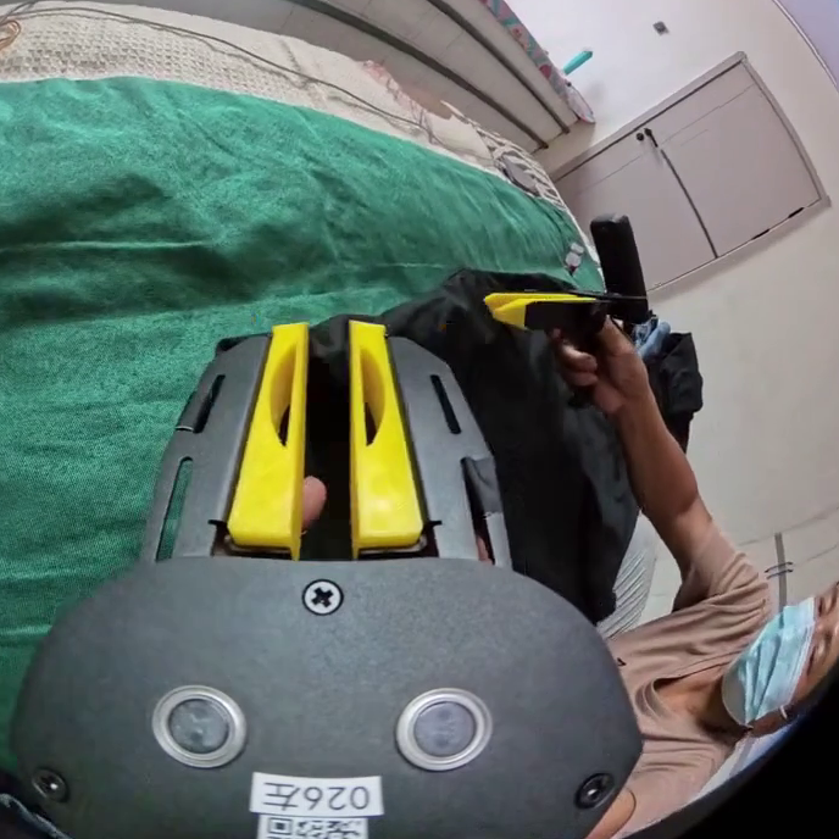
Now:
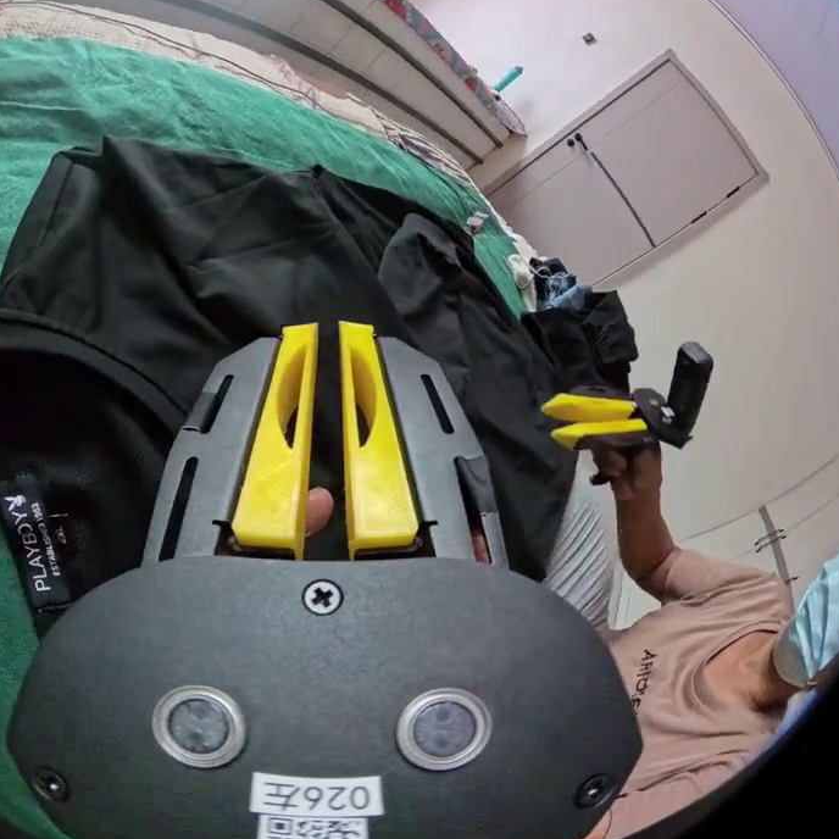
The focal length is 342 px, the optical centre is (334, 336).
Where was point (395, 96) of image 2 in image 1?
[468, 82]
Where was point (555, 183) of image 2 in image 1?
[622, 177]
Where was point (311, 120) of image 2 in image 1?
[446, 178]
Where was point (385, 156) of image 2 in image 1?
[506, 205]
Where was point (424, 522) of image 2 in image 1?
on the gripper
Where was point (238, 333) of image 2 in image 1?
hidden
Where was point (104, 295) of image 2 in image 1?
hidden
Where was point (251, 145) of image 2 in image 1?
[409, 249]
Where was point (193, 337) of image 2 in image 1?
hidden
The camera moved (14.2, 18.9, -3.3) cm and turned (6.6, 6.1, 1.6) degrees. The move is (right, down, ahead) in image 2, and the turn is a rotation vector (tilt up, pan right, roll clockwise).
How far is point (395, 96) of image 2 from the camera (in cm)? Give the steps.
In image 1: (468, 82)
Lens distortion: too large to triangulate
Depth by eye ≈ 153.2 cm
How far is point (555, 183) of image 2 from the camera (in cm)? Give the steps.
In image 1: (622, 177)
Lens distortion: too large to triangulate
Depth by eye ≈ 202.9 cm
